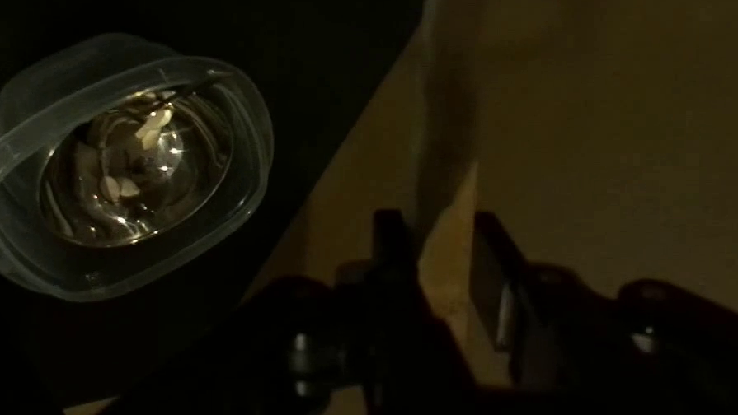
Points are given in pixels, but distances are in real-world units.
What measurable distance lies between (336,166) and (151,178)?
0.791 ft

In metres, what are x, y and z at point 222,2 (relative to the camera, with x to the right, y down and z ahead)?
(-0.096, -0.134, 0.383)

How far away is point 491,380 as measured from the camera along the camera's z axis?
0.50m

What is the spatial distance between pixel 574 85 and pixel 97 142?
35.3 cm

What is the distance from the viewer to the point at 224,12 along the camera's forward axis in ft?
1.28

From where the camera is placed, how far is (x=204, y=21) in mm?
386

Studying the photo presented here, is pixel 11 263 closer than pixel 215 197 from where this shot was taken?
Yes

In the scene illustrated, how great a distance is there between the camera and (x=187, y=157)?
1.231 ft

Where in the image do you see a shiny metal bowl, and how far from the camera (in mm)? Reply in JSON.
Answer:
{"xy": [143, 162], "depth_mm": 364}

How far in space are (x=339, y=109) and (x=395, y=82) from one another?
5.8 centimetres

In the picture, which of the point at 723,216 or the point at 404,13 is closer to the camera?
the point at 723,216

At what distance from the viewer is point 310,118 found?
52.4 centimetres

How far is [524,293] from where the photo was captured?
0.13 m

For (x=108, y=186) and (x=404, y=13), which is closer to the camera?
(x=108, y=186)

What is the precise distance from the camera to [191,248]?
1.320ft

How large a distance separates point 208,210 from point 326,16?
0.17 meters

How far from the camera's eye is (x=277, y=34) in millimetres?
432

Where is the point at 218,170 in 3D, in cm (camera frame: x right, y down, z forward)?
(-9.8, -2.4, 38.7)
